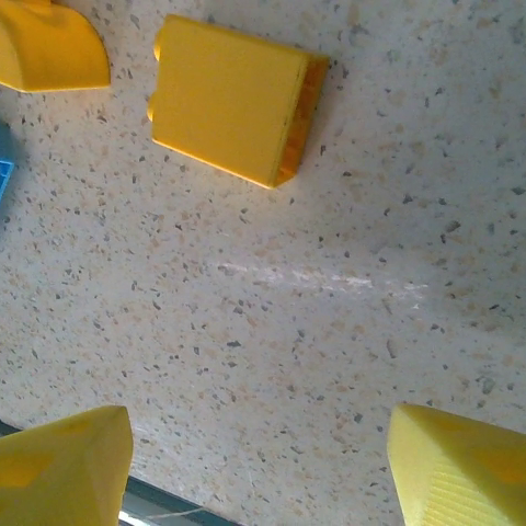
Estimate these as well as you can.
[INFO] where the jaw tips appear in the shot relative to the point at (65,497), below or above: Above
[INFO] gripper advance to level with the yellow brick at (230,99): 1.6 inches
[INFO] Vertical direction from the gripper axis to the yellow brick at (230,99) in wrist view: Up
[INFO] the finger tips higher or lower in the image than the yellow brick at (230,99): Lower
